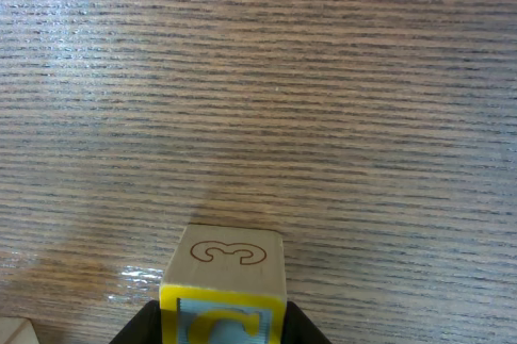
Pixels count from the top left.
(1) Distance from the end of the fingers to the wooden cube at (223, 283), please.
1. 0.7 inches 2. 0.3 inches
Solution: 1
